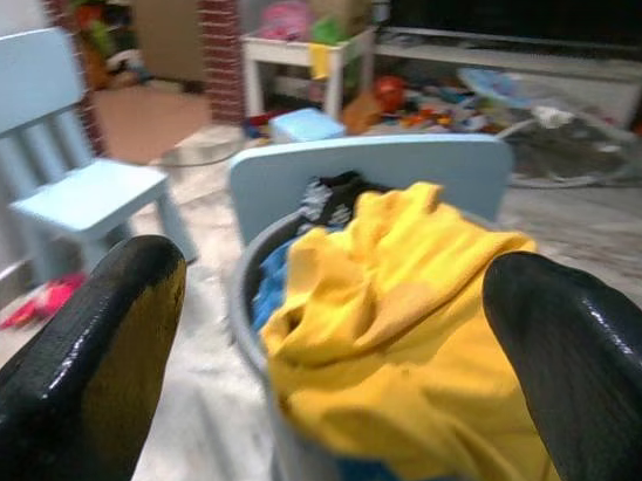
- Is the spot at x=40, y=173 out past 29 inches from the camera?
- Yes.
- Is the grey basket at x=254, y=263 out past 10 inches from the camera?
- Yes.
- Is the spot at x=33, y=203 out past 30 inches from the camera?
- Yes.
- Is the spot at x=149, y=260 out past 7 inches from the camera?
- No.
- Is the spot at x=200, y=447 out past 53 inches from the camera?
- No.
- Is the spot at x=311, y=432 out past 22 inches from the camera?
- No.
